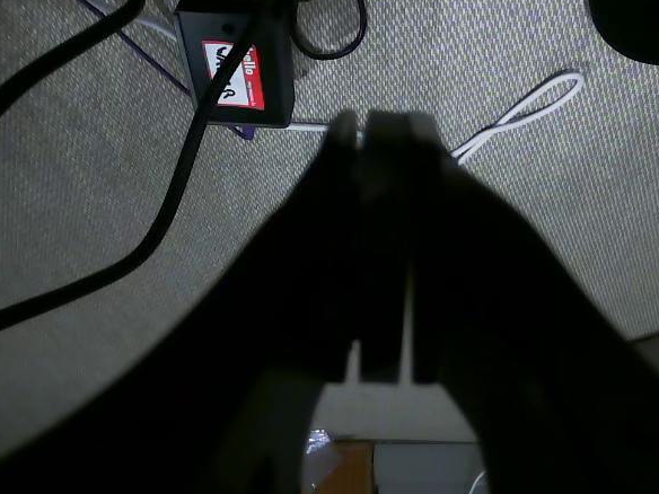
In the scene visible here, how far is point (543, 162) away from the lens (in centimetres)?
72.0

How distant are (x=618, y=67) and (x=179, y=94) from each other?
0.47 metres

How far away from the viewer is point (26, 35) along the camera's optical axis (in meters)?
0.63

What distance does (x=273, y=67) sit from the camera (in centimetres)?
60.5

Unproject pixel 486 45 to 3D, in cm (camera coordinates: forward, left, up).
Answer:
(60.6, -16.0, 20.5)

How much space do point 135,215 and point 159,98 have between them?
200 mm

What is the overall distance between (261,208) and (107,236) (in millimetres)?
222

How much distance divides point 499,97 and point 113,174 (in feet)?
1.52

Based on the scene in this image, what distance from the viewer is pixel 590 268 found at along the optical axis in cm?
86.9

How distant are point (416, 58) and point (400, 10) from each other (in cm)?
5.7

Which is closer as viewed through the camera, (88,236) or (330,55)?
(330,55)

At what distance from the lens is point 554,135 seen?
68.7 centimetres

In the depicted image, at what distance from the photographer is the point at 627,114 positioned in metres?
0.65

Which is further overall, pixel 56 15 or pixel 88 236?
pixel 88 236

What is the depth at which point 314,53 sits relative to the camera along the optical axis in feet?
2.07

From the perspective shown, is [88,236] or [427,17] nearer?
[427,17]

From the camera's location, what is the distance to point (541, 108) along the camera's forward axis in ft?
2.16

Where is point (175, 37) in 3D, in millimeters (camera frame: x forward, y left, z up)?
(614, 149, 206)

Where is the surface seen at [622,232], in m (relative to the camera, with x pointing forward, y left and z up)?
(0.807, -0.399, 0.019)

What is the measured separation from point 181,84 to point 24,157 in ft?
0.77

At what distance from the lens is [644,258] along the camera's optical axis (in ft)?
2.77
